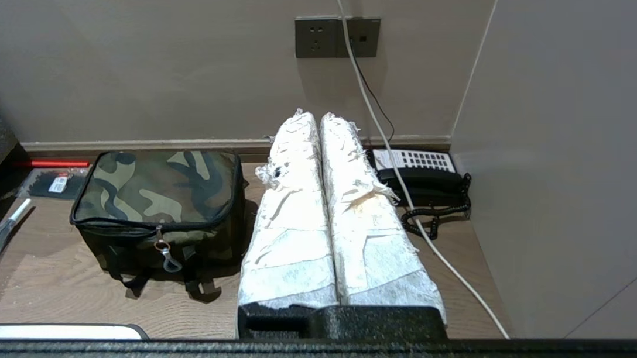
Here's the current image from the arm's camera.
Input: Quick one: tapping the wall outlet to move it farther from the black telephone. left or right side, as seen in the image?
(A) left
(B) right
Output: B
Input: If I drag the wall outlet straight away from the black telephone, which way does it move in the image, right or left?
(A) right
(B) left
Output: B
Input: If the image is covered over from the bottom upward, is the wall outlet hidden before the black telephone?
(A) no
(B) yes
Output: A
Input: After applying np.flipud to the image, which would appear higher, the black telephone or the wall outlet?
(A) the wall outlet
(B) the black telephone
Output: B
